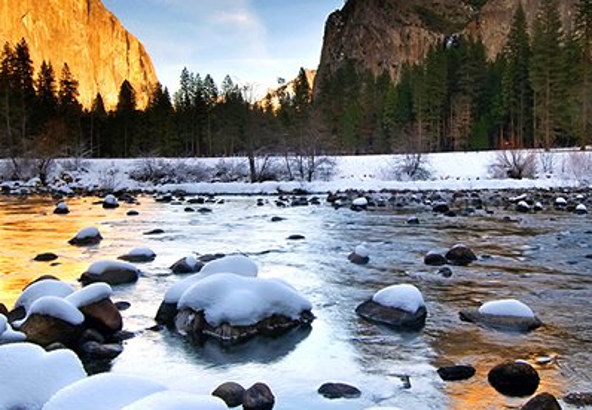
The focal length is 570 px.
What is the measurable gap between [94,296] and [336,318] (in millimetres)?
2927

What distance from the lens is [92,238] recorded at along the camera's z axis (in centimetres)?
1332

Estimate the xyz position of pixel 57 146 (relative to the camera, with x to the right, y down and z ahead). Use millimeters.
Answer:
(-16190, -4034, 38098)

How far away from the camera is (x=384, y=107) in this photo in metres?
77.6

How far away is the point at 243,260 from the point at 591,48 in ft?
188

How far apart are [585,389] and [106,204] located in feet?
65.4

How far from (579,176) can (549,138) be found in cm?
2462

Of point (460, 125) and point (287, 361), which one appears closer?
point (287, 361)

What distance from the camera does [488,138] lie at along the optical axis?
67.5 m

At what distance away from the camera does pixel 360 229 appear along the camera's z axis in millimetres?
15609

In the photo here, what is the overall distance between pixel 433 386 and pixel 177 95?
71.4m

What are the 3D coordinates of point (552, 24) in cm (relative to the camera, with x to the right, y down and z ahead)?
(2494, -1760, 5380)

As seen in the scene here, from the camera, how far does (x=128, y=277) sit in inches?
363

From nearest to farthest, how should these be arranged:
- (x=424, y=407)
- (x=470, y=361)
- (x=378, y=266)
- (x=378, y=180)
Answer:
1. (x=424, y=407)
2. (x=470, y=361)
3. (x=378, y=266)
4. (x=378, y=180)

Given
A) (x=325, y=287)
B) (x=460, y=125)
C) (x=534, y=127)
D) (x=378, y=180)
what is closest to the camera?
(x=325, y=287)

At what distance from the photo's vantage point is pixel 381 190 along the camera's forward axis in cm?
2675

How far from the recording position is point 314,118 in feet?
116

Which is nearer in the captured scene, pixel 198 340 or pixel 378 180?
pixel 198 340

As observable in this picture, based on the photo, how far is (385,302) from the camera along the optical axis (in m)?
7.19

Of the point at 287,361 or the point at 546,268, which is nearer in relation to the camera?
the point at 287,361

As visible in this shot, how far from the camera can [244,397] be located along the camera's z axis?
189 inches

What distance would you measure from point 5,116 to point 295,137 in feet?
119

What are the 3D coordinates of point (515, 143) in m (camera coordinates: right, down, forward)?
(23.10, -6.60, 59.51)
